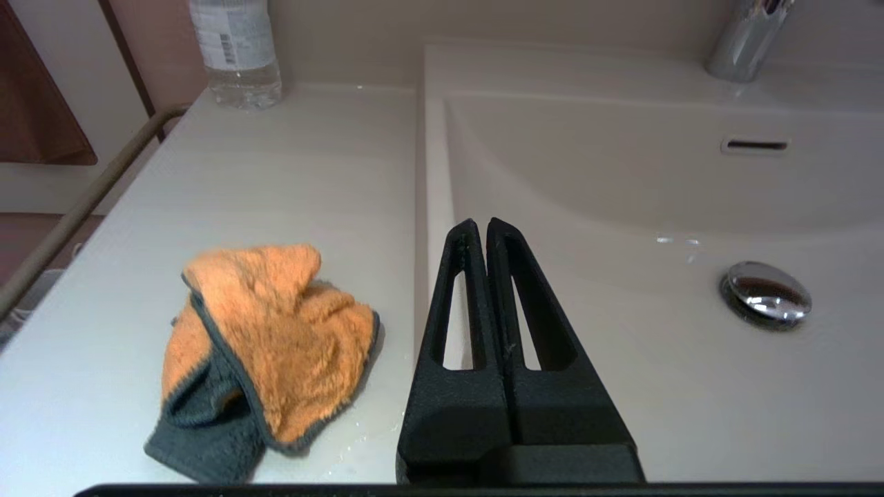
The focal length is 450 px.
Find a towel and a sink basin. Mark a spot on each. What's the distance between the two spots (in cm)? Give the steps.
Towel: pixel (266, 345), depth ≈ 18.6 cm
Sink basin: pixel (621, 206), depth ≈ 40.0 cm
Difference across the image ≈ 24.6 cm
Depth difference = 40.0 − 18.6 = 21.4 cm
Distance = √(difference across the image² + depth difference²) = √(24.6² + 21.4²) = 32.6 cm
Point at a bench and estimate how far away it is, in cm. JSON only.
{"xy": [276, 173], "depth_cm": 37.4}
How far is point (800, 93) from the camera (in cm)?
38.1
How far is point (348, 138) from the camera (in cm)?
42.1
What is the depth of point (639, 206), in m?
0.400
